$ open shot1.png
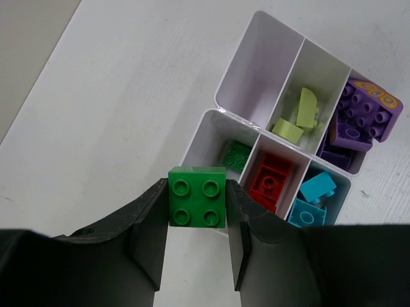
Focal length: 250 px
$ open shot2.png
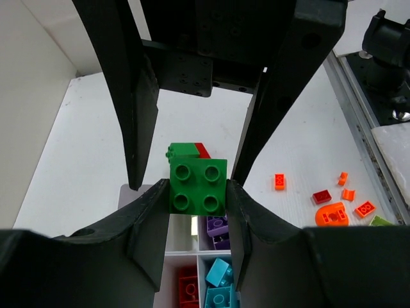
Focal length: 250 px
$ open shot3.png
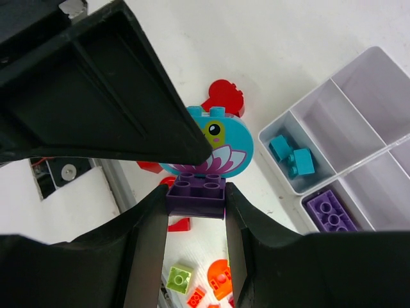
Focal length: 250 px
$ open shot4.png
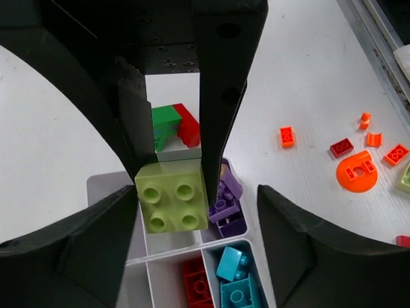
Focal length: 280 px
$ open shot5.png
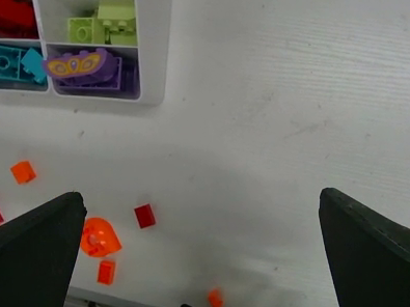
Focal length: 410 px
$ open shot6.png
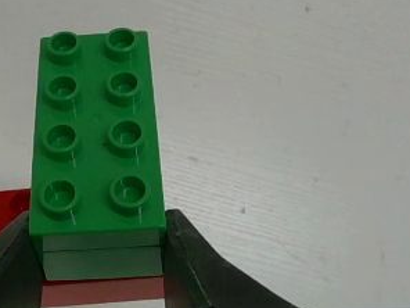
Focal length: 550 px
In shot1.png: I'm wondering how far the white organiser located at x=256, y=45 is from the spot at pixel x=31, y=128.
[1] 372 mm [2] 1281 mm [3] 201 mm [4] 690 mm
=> 1
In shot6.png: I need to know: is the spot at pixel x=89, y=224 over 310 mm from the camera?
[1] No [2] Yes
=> 1
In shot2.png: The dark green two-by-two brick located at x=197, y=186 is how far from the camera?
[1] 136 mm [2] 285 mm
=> 1
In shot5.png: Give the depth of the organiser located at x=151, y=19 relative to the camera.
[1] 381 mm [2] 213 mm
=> 1
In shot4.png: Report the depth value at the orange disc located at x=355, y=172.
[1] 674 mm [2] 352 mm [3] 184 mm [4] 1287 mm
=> 2
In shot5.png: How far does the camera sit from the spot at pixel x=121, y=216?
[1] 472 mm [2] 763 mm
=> 1
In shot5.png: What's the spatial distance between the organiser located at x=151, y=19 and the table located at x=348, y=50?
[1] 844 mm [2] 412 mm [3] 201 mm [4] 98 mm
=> 3
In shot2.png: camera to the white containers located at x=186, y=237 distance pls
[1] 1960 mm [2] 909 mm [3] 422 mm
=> 3
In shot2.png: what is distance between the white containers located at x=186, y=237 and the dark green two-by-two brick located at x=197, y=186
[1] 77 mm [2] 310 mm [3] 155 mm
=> 2
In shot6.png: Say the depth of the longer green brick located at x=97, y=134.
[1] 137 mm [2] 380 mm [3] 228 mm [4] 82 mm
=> 1
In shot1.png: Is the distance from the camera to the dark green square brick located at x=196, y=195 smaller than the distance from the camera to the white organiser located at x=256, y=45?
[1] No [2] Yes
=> 2
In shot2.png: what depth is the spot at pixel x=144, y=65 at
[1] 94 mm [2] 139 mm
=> 2
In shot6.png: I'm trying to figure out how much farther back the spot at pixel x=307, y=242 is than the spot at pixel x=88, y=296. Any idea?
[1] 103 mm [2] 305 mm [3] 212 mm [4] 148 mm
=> 3
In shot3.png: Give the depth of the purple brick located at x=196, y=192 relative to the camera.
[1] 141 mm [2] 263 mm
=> 1
